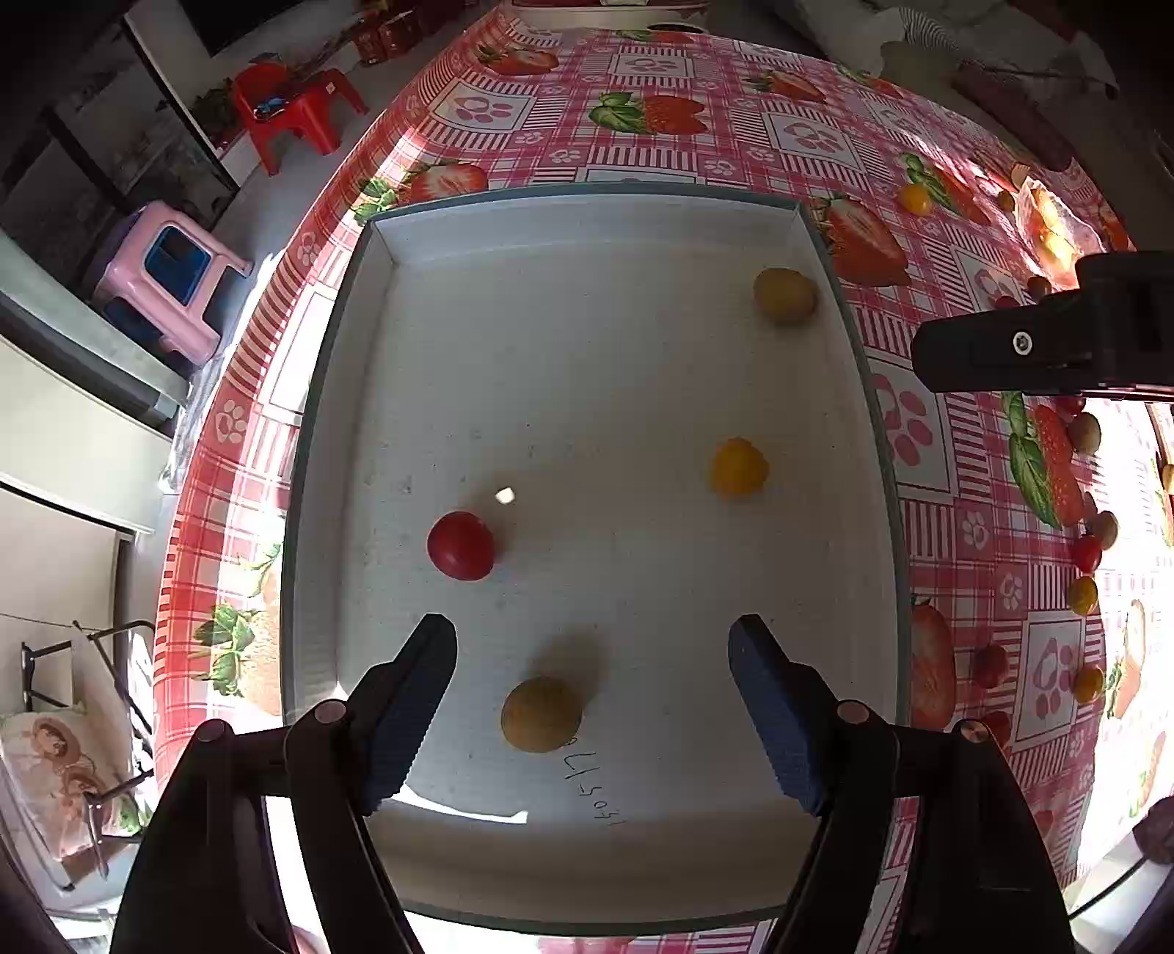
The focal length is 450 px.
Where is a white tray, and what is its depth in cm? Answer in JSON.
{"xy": [588, 368], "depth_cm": 17.8}
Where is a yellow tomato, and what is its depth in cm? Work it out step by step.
Pixel: (738, 468)
Opposite edges: (739, 437), (739, 498)
Apparent size = 498 - 437 = 61 px
Physical size: about 2.1 cm
Depth = focal length * physical size / apparent size = 450 * 2.1 / 61 = 15.5 cm
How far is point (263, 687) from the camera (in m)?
0.146
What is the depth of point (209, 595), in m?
0.135
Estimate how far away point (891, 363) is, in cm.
17.7
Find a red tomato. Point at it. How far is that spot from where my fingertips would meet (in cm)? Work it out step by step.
Where the fingertips would meet: pixel (590, 618), depth: about 13.1 cm
Red tomato: pixel (461, 545), depth: about 14.4 cm
Ahead = object depth - fingertip depth = 14.4 - 13.1 = 1.3 cm
Right of the fingertips: about -4.2 cm
Down from the fingertips: about -2.0 cm
Straight-line distance = sqrt(ahead^2 + right^2 + down^2) = sqrt(1.3^2 + (-4.2)^2 + (-2.0)^2) = 4.8 cm
